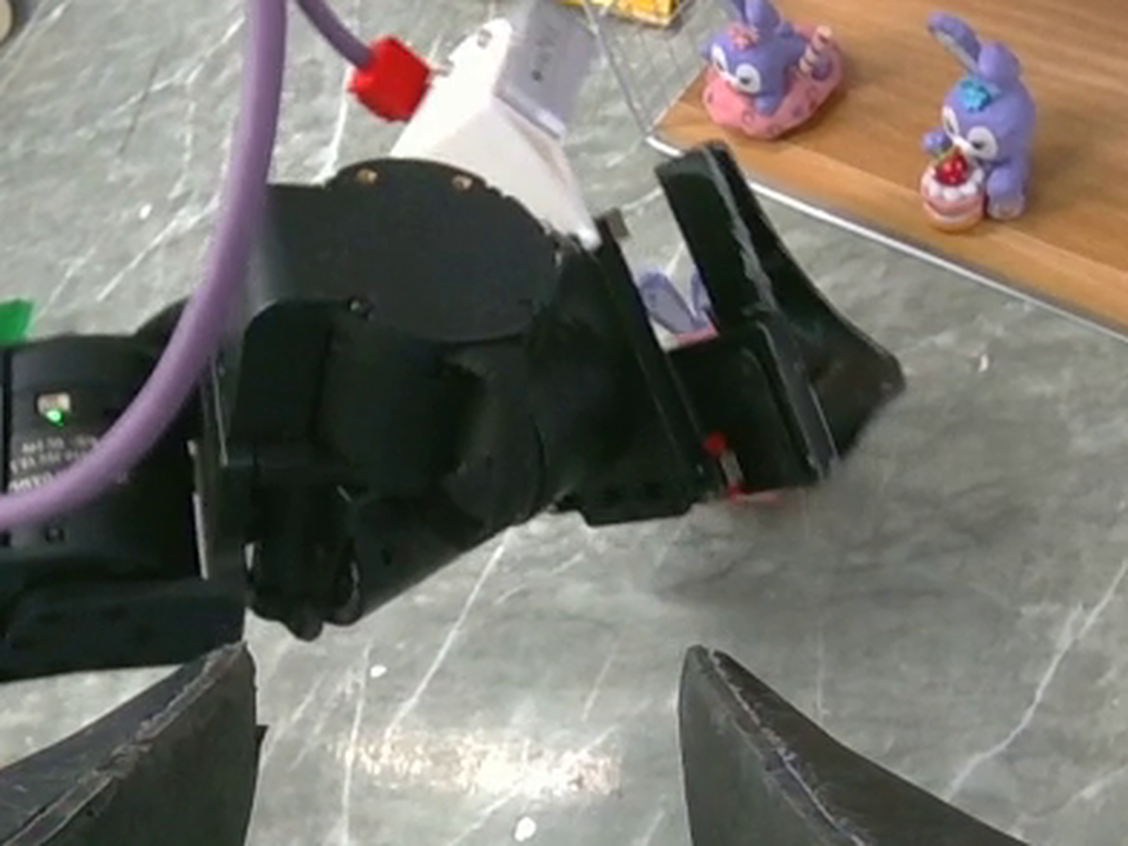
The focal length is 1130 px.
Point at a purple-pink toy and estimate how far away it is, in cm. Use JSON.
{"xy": [775, 73], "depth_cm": 49.4}
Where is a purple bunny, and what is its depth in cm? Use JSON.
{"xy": [991, 116], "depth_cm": 42.5}
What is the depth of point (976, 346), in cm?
46.0
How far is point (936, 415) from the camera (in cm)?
45.5
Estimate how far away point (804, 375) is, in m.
0.321
